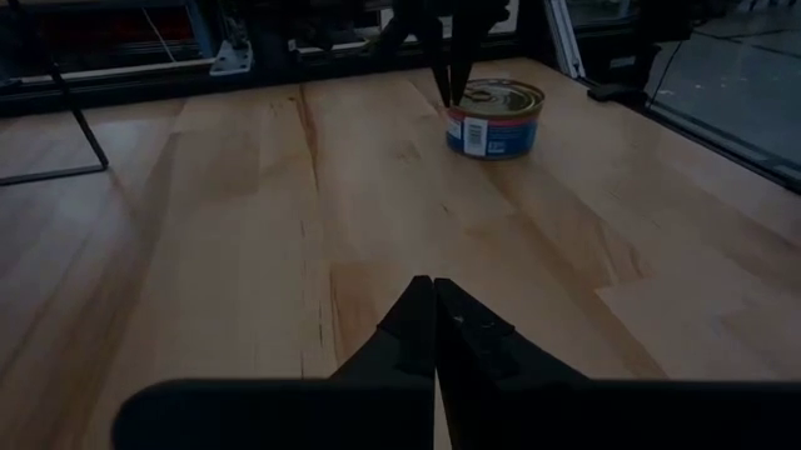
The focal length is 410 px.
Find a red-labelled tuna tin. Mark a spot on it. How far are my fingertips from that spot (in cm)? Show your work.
Where the fingertips would meet: pixel (440, 299), depth ≈ 11.0 cm
Red-labelled tuna tin: pixel (493, 118), depth ≈ 31.8 cm
Forward = object depth - fingertip depth = 31.8 - 11.0 = 20.8 cm
Right of the fingertips ≈ 6.1 cm
Down from the fingertips ≈ -10.6 cm
Distance = √(forward² + right² + down²) = √(20.8² + 6.1² + (-10.6)²) = 24.1 cm
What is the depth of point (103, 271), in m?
0.246
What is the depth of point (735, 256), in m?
0.236
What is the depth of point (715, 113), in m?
2.288
